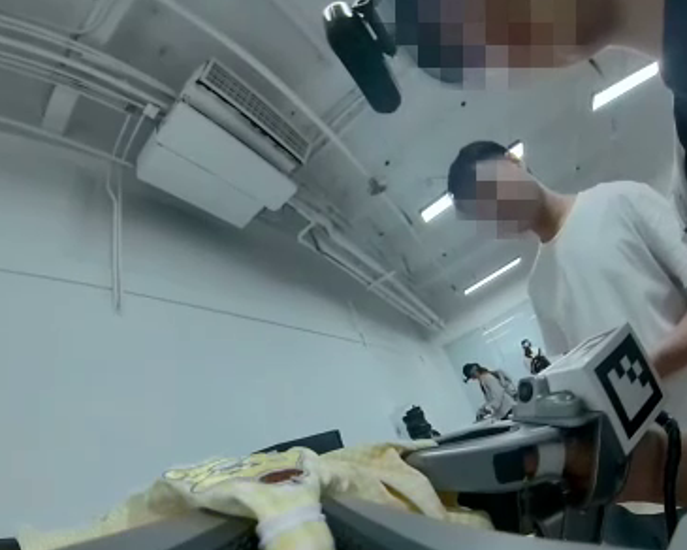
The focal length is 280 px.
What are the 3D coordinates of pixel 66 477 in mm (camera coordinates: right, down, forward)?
(-863, 582, 482)

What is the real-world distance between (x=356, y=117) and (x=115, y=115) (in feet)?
5.826

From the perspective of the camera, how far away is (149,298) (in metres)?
1.246

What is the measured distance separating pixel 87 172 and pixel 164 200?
564 mm

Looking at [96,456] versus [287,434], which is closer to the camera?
[96,456]

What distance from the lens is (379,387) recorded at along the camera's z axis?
111.92 inches

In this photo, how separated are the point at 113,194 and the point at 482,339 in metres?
6.359

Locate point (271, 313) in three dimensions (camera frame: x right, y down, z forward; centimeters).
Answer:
(-52.6, 27.4, 206.1)

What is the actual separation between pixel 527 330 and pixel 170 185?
6.321 metres

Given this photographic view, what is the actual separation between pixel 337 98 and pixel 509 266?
4.515 metres

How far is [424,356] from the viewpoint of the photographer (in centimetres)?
514.3

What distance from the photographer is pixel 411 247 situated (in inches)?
189.99

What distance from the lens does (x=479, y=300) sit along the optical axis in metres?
5.902

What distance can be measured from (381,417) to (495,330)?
4264 millimetres

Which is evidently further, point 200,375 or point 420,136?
point 420,136

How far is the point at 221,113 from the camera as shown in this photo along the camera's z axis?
4.968ft

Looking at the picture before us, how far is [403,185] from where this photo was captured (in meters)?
3.667

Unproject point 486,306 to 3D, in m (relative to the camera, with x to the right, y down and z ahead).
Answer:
(2.981, 0.535, 5.821)

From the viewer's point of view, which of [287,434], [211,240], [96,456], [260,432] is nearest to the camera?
[96,456]

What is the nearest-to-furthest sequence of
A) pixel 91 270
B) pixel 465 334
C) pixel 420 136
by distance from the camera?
1. pixel 91 270
2. pixel 420 136
3. pixel 465 334

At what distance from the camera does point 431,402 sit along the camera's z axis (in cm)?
408.6

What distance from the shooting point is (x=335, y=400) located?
2.049 m

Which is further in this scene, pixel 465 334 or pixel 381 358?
pixel 465 334
